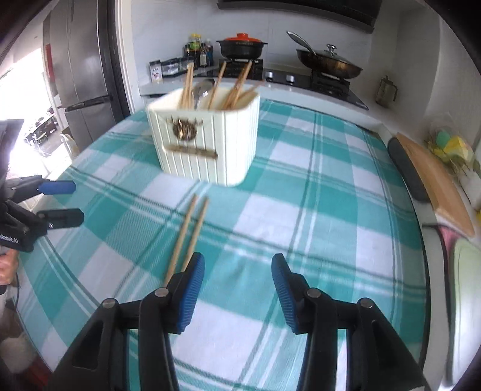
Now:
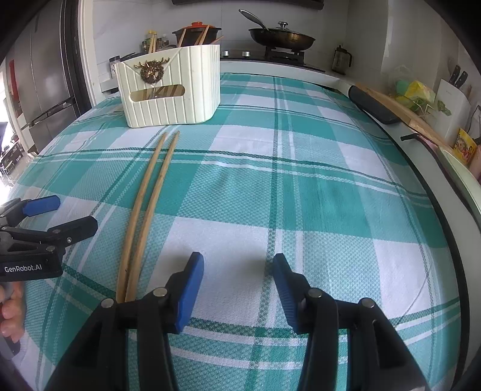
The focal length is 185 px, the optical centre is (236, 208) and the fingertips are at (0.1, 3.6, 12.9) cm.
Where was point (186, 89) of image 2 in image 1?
[219, 155]
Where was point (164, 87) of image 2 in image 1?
[197, 148]
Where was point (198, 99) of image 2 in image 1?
[231, 166]
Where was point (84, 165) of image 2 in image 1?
[117, 209]
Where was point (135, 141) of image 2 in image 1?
[167, 195]
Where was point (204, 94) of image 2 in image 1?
[237, 161]
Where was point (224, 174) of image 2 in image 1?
[241, 264]
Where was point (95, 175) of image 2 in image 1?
[129, 228]
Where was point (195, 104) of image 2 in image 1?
[227, 170]
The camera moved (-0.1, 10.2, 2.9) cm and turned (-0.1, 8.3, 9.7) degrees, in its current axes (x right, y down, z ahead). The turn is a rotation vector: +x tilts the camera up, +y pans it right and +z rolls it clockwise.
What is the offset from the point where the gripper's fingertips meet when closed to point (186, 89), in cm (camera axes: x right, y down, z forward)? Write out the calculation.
Match in image 1: (219, 155)
Lens distortion: too large to triangulate
Depth by eye: about 21.4 cm
Right of the camera: about -7.0 cm
Down from the camera: about -16.7 cm
From the fingertips = (right, down, depth) - fingertips = (-7.0, -16.7, 21.4) - (0.1, 3.6, 12.9) = (-7.1, -20.3, 8.5) cm
Would closing now pinch that exact spot? no
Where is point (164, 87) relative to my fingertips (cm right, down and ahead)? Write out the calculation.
Match in image 1: (197, 148)
Lens distortion: too large to triangulate
Depth by eye: about 21.1 cm
Right of the camera: about -10.5 cm
Down from the camera: about -17.5 cm
From the fingertips = (right, down, depth) - fingertips = (-10.5, -17.5, 21.1) - (0.1, 3.6, 12.9) = (-10.6, -21.1, 8.2) cm
Would closing now pinch that exact spot? no
